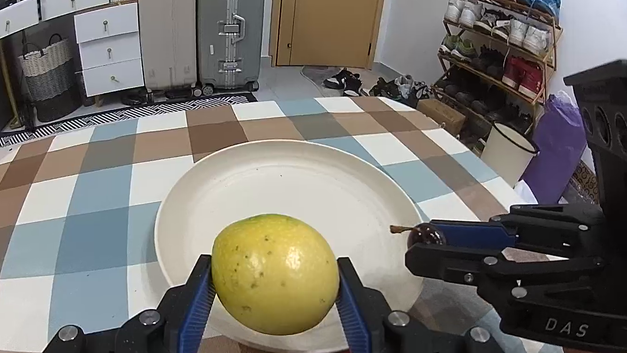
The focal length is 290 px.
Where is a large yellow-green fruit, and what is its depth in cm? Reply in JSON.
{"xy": [275, 271], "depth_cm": 9.1}
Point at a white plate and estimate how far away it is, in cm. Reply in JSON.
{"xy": [334, 191], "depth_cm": 25.7}
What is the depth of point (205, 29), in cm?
128.3
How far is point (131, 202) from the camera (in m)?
0.234
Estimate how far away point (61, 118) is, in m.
1.286
